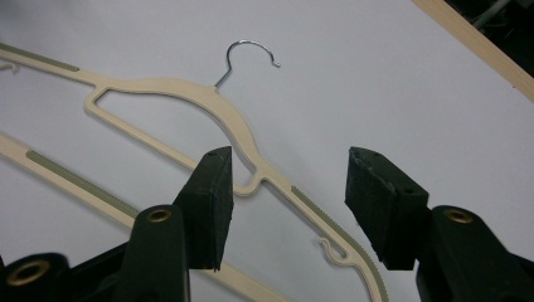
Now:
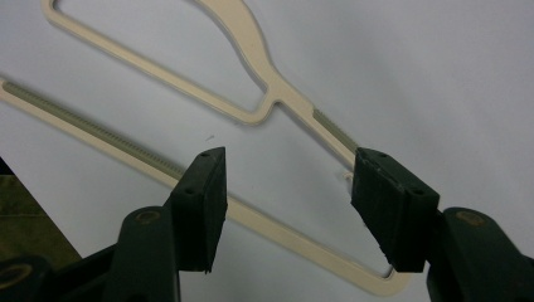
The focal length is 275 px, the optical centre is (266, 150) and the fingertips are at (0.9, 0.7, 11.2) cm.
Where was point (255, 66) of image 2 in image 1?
[247, 152]
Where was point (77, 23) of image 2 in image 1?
[109, 114]
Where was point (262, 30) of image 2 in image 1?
[251, 130]
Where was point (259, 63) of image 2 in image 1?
[250, 151]
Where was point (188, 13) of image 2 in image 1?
[198, 116]
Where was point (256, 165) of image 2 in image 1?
[245, 232]
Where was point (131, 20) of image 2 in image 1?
[154, 117]
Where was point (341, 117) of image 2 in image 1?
[312, 193]
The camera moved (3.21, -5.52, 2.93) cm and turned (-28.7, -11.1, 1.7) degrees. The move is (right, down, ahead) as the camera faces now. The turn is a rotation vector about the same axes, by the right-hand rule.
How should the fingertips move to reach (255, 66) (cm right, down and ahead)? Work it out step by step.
Same point in image 1: (247, 152)
Lens distortion: small
Corrected for the turn = (247, 152) rotated by (28.7, 11.1, -1.7) degrees = (301, 1)
Shift in y = 1 - 66 = -65 px
Pixels from centre = 1 - 150 = -149 px
Depth = (focal length × move down - pixels from centre × move ahead) / shift = (275 × (-5.52) - (-149) × 2.93) / (-65) = (-1518 - (-436.57)) / (-65) = -1081.43 / (-65) = 16.6 cm
Right of the camera = (x - centre x) × depth / focal length = (255 - 266) × 16.6 / 275 = -0.7 cm
Down from the camera = (y - centre y) × depth / focal length = (66 - 150) × 16.6 / 275 = -5.1 cm
From the fingertips = (right, down, depth) - fingertips = (-0.7, -5.1, 16.6) - (0.9, 0.7, 11.2) = (-1.6, -5.8, 5.4) cm
Would closing now pinch that exact spot? no
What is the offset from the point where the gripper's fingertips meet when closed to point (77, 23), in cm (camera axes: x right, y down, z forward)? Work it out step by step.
Same point in image 1: (109, 114)
Lens distortion: small
Corrected for the turn = (109, 114) rotated by (28.7, 11.1, -1.7) degrees = (147, -34)
Shift in x = 147 - 77 = 70 px
Pixels from centre = 147 - 266 = -119 px
Depth = (focal length × move right - pixels from centre × move ahead) / shift = (275 × 3.21 - (-119) × 2.93) / 70 = (882.75 - (-348.67)) / 70 = 1231.42 / 70 = 17.6 cm
Right of the camera ≈ -12.3 cm
Down from the camera ≈ -8.3 cm
From the fingertips = (right, down, depth) - fingertips = (-12.3, -8.3, 17.6) - (0.9, 0.7, 11.2) = (-13.2, -9.0, 6.4) cm
Would closing now pinch that exact spot? no
